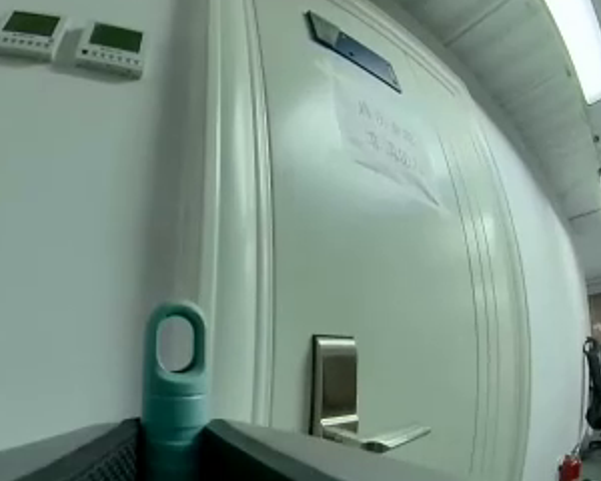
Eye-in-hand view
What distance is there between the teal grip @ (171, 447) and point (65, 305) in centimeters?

My estimate is 20.0 centimeters.

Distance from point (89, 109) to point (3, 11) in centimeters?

roughly 22.4 centimeters

